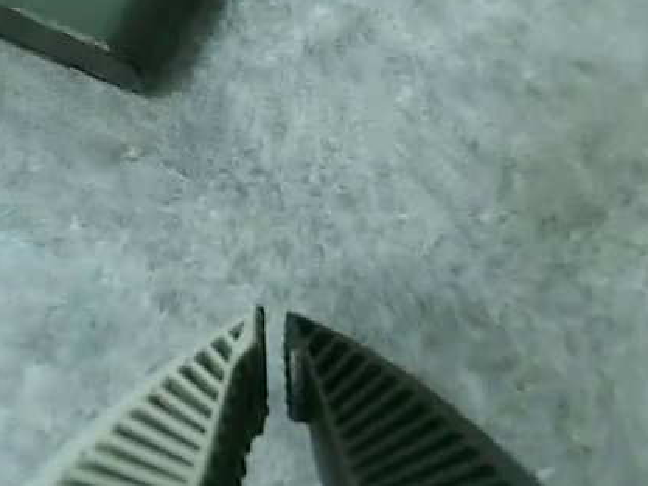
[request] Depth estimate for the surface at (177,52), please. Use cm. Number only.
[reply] 15.5
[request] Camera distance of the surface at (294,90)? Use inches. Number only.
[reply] 6.2
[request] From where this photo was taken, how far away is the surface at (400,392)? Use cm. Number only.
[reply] 10.2
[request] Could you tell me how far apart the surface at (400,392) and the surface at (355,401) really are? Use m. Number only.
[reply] 0.007
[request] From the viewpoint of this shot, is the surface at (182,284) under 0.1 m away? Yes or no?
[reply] no
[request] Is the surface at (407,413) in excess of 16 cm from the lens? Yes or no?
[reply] no
